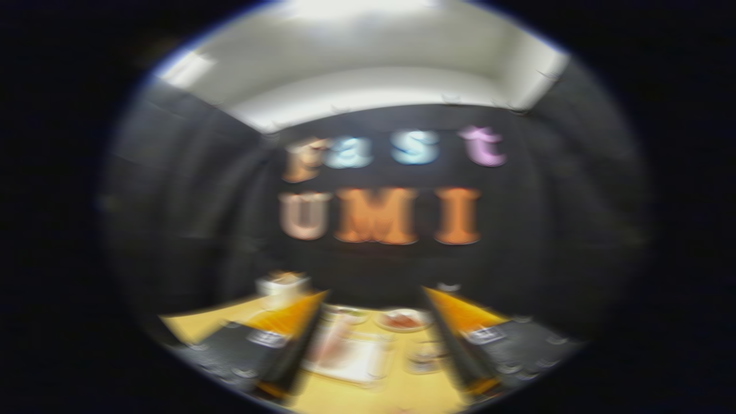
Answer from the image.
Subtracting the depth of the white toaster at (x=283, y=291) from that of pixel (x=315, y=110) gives 26 inches.
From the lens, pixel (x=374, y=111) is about 41 inches away.
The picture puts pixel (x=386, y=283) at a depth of 33 inches.
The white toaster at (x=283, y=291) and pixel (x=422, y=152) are 39 inches apart.
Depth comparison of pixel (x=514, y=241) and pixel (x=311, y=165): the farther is pixel (x=311, y=165).
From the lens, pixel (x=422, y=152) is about 36 inches away.
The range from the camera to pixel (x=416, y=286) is 32 inches.
